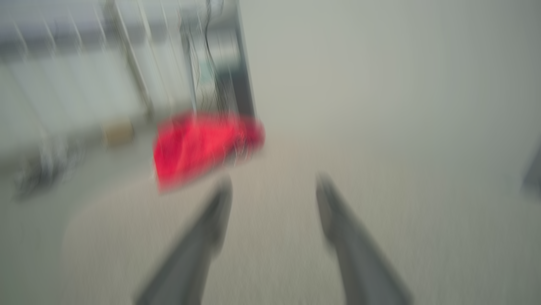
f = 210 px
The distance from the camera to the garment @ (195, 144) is 0.37 metres.
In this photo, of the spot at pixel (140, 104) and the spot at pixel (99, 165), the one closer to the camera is the spot at pixel (99, 165).
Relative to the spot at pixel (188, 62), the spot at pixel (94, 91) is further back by 0.27 metres.
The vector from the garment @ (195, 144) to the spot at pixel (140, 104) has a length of 2.13 metres.
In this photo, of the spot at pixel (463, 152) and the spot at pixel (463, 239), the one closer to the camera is the spot at pixel (463, 239).
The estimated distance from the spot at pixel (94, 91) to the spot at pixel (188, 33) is 1.20 metres.
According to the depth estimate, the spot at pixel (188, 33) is 1.32 metres from the camera.
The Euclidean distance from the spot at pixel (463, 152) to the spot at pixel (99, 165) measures 1.88 metres.
